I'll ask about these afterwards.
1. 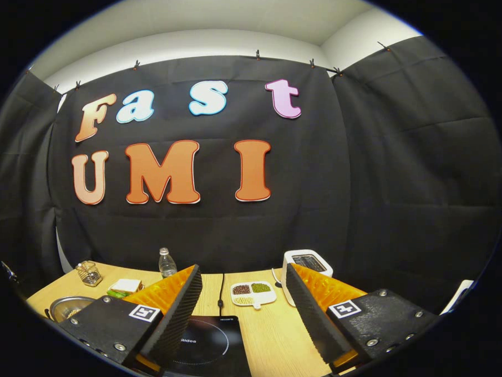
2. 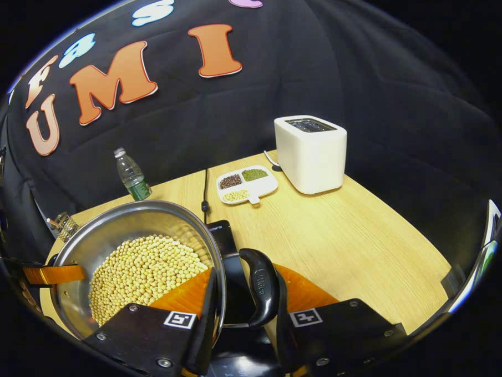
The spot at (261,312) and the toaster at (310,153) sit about 11.9 in from each other.
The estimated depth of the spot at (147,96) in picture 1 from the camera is 27.1 in.
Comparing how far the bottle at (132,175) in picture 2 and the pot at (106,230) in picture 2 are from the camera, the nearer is the pot.
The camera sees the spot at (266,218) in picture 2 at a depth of 14.2 in.
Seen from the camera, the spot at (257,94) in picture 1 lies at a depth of 31.2 in.
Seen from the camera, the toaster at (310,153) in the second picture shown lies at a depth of 12.5 in.
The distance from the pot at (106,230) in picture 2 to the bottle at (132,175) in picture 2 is 9.0 in.
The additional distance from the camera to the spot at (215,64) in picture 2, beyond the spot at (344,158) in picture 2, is 5.7 in.
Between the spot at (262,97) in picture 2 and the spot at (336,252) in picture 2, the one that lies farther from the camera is the spot at (262,97) in picture 2.
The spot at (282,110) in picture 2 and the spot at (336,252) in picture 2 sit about 24.6 in from each other.
